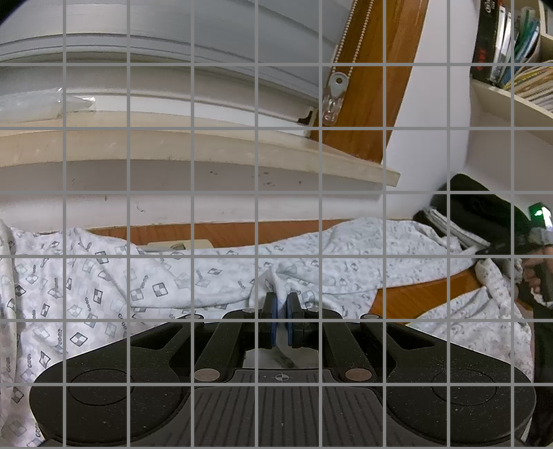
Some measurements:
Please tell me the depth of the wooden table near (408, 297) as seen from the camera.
Approximately 0.281 m.
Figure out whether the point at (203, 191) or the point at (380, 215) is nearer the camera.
It's the point at (203, 191).
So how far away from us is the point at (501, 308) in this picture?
Depth: 0.297 m.
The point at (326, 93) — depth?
Depth: 0.366 m.
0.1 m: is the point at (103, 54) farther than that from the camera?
yes
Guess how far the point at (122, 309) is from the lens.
I'd estimate 0.134 m.
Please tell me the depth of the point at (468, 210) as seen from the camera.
Its depth is about 0.560 m.
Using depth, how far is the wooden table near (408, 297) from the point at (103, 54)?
About 0.452 m.
